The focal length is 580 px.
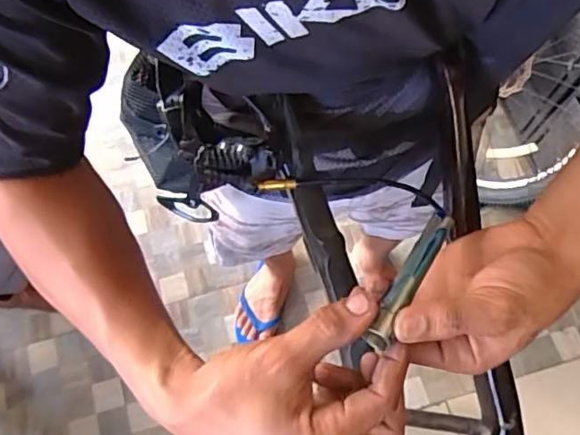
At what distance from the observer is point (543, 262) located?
1.129ft

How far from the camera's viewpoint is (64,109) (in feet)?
1.163

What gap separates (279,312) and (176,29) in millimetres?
1095

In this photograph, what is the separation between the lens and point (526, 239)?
0.368 meters

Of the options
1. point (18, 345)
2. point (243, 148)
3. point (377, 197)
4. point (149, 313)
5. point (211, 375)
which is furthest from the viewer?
point (18, 345)

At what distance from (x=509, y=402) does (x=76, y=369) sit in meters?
1.123

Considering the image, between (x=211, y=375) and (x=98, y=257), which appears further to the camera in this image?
(x=98, y=257)

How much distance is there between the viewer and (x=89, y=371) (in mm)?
1346

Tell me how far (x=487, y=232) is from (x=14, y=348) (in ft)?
4.280

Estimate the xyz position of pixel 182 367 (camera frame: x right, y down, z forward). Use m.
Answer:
(-0.065, 0.090, 0.343)

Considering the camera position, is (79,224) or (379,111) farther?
(379,111)

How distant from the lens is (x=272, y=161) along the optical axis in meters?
0.454

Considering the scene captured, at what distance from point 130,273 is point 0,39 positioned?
0.172 m

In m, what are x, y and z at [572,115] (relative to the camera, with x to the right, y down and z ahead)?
(0.632, -0.228, 1.304)

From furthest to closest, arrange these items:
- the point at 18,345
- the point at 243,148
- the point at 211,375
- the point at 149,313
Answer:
the point at 18,345, the point at 243,148, the point at 149,313, the point at 211,375

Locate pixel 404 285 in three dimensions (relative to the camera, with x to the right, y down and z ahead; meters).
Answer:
(0.069, 0.041, 0.349)

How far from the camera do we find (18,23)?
0.287 meters

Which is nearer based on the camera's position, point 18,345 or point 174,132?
point 174,132

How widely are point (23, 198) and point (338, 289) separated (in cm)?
24.9

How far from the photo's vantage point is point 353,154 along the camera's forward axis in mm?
562

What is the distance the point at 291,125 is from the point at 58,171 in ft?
0.582

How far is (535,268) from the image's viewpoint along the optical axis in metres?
0.342

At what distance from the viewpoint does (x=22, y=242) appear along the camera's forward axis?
386 mm
